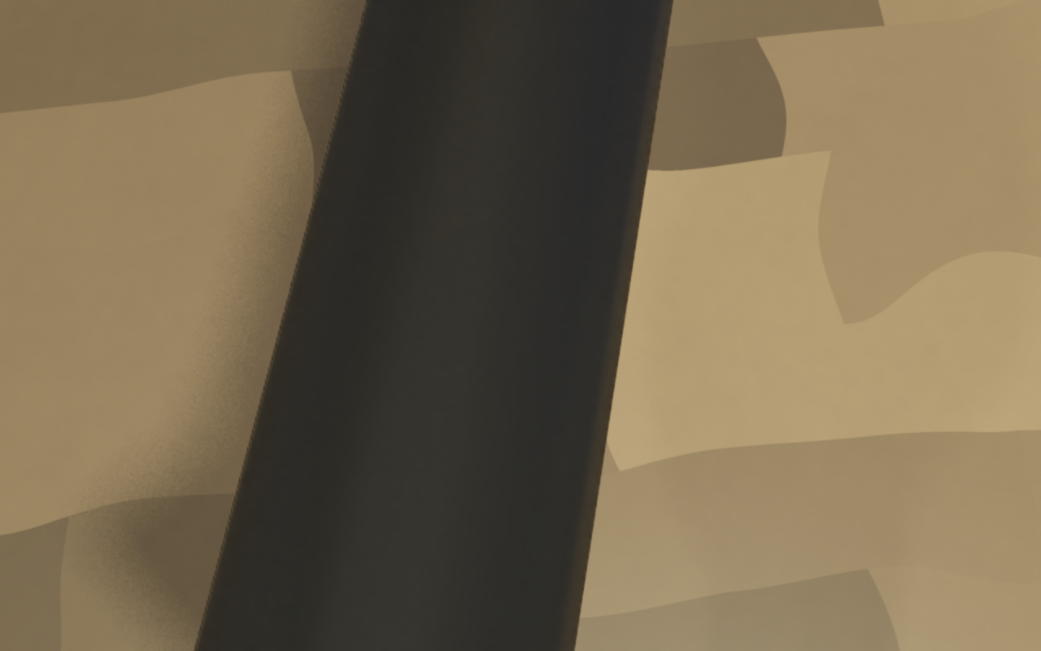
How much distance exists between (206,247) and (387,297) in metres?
0.283

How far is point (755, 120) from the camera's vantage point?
48.1 centimetres

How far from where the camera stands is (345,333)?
20.0 centimetres

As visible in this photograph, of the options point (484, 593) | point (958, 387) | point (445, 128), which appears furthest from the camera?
point (958, 387)

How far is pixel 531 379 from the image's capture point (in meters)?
0.199

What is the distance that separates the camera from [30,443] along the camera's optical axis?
1.534 feet

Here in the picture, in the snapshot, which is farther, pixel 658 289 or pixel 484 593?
pixel 658 289

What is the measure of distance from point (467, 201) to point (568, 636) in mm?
49

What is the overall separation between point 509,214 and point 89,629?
0.945 feet

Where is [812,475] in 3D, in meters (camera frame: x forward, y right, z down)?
(0.466, 0.073, 0.037)

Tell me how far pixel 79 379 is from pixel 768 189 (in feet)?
0.595

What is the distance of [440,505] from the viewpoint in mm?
187

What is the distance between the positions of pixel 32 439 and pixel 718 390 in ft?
0.566

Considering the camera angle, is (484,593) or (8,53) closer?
(484,593)

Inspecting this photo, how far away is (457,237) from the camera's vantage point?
0.670 feet

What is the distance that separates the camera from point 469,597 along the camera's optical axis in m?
0.185

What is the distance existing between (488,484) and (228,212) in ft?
0.978

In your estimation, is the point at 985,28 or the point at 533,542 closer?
the point at 533,542

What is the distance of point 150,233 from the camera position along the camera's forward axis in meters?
0.476

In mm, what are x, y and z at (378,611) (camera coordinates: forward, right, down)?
(181, -14, 28)

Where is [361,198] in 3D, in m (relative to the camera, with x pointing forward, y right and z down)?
(0.210, -0.018, -0.014)

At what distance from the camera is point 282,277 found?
474mm

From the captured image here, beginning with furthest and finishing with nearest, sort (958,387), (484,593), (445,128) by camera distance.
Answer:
(958,387), (445,128), (484,593)
